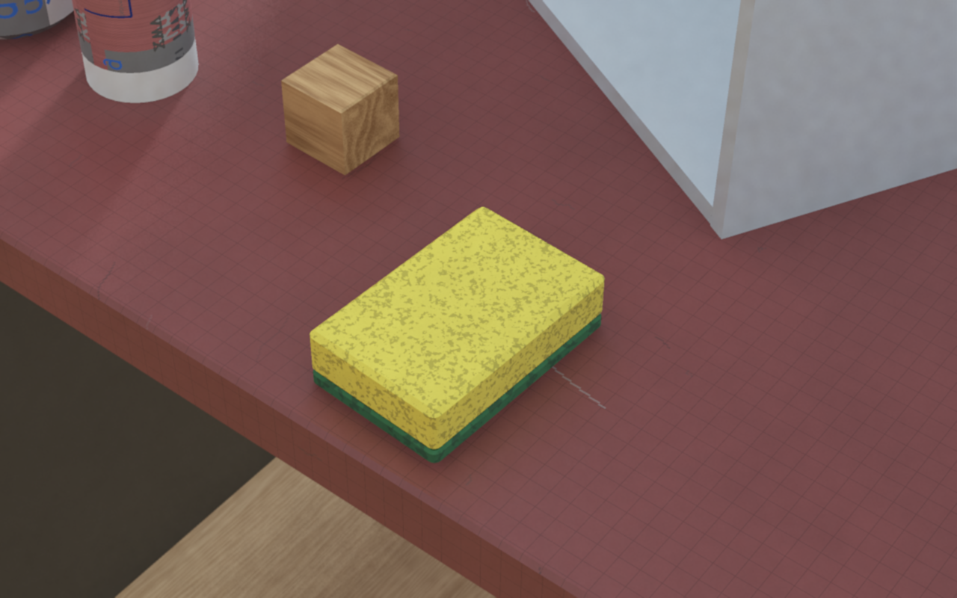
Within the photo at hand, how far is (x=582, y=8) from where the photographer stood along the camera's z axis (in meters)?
0.74

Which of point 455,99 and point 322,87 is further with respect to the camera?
point 455,99

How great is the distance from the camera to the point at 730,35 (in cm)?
72.6

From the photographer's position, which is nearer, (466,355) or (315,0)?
(466,355)

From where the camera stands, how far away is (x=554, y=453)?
0.57m

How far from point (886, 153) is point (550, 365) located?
6.43 inches

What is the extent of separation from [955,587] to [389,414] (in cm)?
18.7

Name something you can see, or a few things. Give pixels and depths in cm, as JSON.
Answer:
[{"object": "sponge", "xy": [457, 333], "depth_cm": 57.2}]

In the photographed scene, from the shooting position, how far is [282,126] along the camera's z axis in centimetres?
69.2

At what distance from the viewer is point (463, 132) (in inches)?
27.18

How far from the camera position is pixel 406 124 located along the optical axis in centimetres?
69.4

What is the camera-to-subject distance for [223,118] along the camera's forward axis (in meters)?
0.70

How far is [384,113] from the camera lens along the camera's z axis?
2.201 ft

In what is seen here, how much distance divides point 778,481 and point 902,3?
17.6cm

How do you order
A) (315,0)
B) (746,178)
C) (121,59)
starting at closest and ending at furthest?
(746,178) < (121,59) < (315,0)

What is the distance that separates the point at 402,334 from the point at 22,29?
10.27 inches

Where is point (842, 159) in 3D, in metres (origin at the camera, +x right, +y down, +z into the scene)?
(0.137, -0.052, 0.644)

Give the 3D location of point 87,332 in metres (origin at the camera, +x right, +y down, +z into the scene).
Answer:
(-0.146, 0.012, 0.642)
